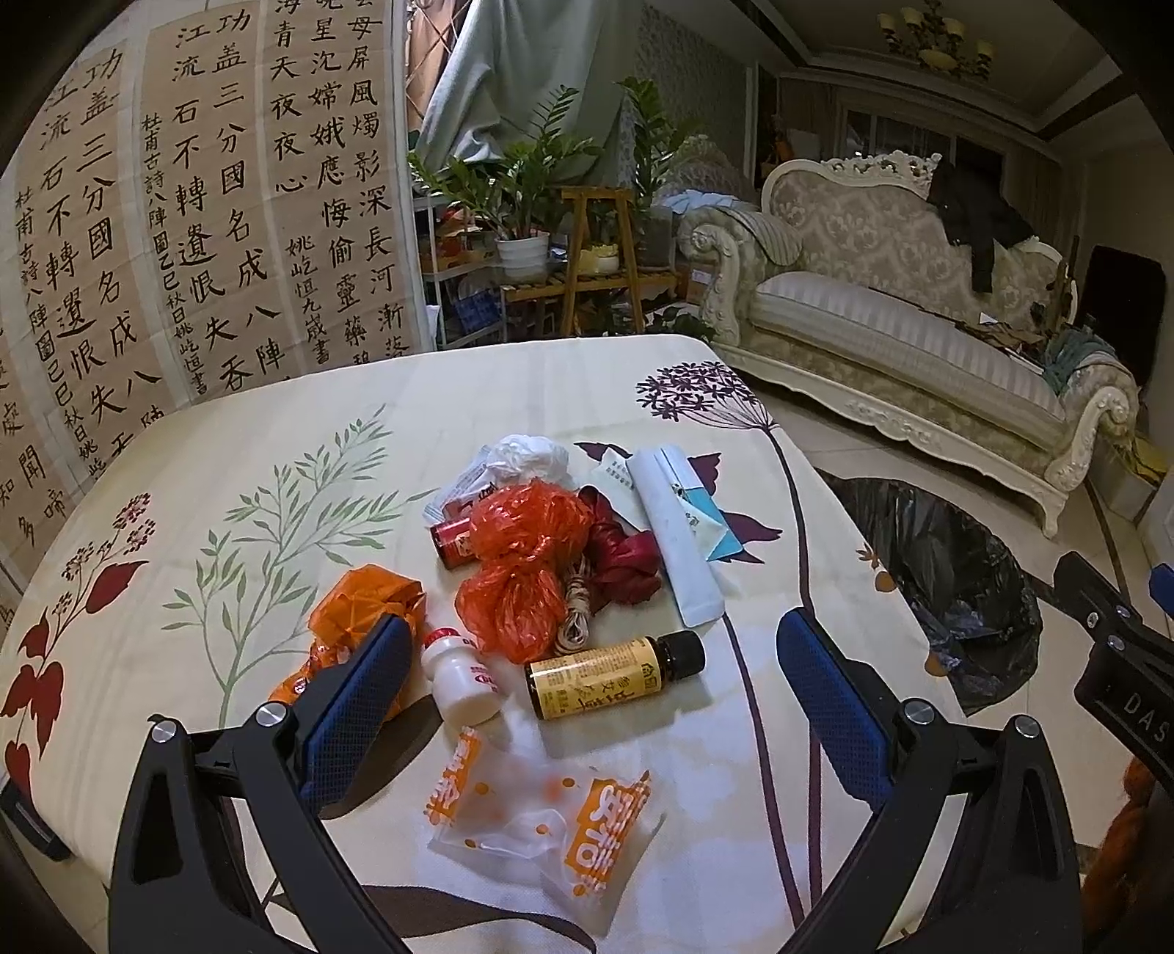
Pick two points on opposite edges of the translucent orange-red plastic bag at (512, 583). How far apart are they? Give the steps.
Real span: about 7.7 cm
Opposite edges: (494, 651), (541, 480)
Span in pixels = sqrt((541 - 494)^2 + (651 - 480)^2) = 177 px
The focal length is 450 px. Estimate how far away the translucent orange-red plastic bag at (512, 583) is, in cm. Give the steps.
Distance from the camera = focal length * real span / span in pixels = 450 * 7.7 / 177 = 19.6 cm
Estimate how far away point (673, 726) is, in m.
0.163
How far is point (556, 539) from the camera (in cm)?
19.2
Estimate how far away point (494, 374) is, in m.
0.410
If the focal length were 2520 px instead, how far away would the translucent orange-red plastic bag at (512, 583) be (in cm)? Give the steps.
Distance from the camera = focal length * real span / span in pixels = 2520 * 7.7 / 177 = 109.6 cm
